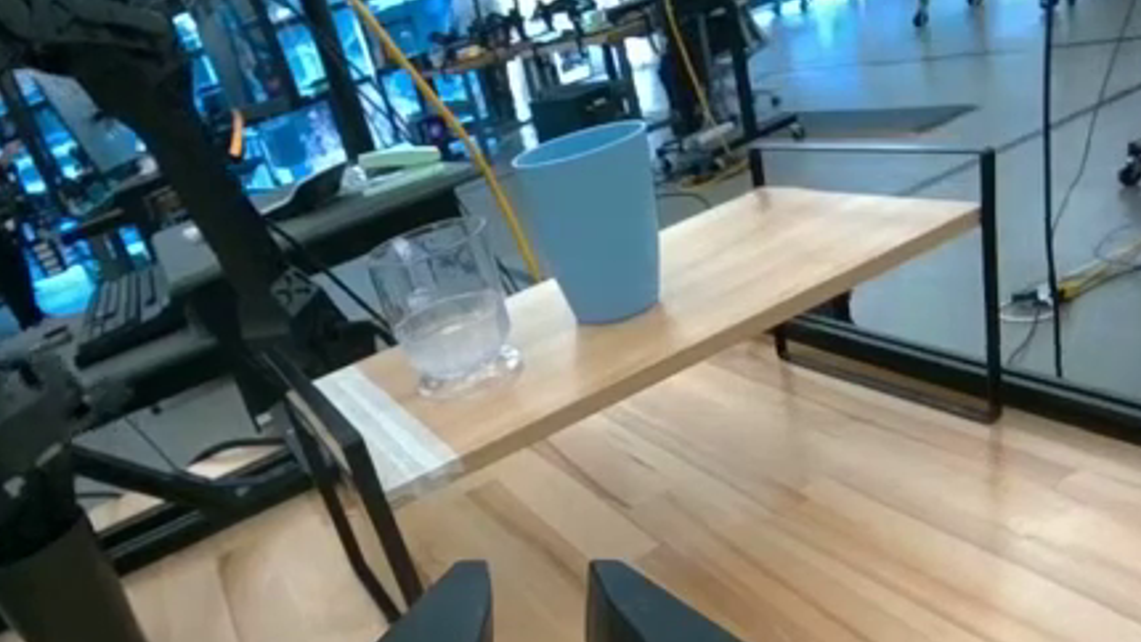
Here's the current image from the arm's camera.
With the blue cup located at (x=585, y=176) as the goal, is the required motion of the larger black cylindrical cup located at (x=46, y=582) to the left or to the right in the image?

right

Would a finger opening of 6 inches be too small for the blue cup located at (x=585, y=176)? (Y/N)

N

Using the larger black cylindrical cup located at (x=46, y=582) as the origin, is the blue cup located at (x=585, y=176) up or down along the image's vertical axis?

up

